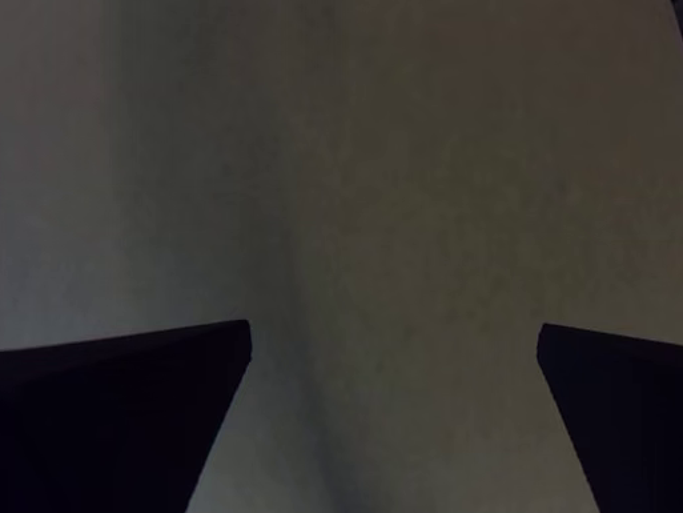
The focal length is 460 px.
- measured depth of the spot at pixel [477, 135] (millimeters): 271
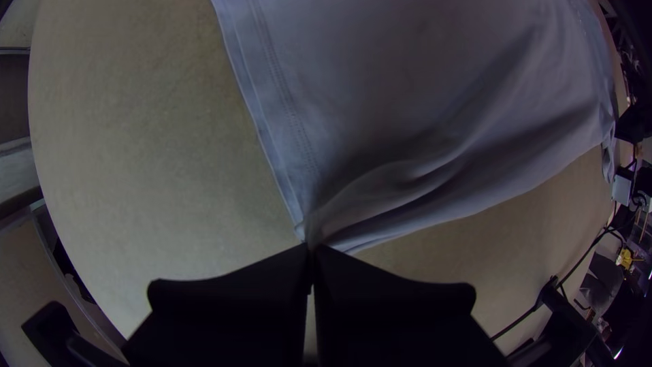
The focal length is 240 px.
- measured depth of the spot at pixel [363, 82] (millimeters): 127
